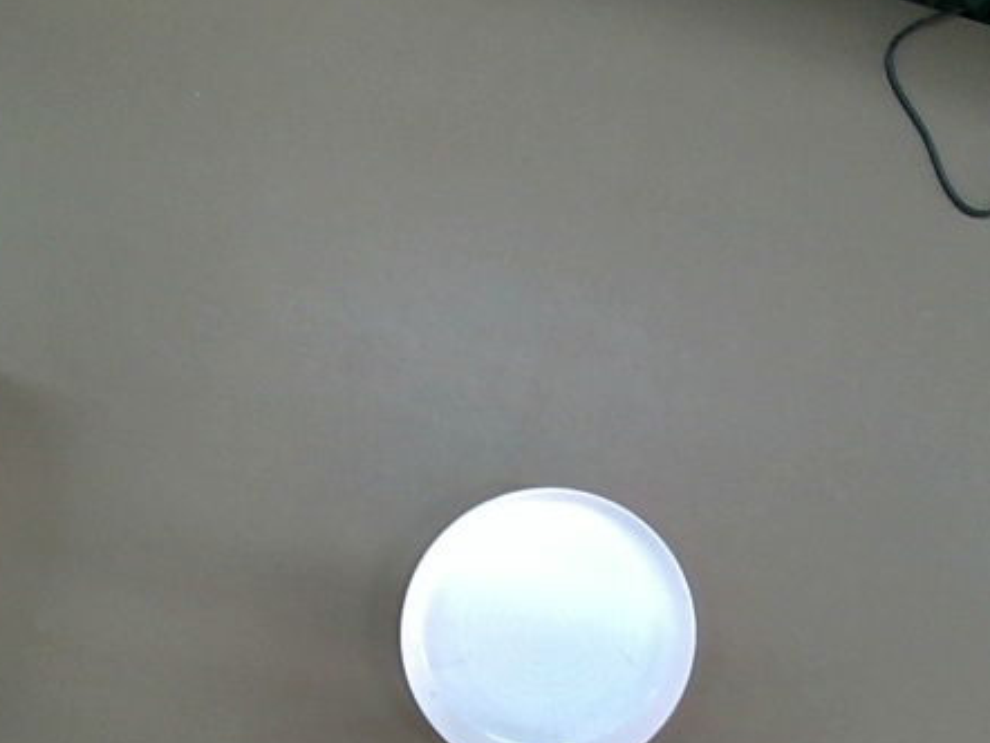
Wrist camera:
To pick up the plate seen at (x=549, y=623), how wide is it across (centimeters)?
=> 18.4 centimeters
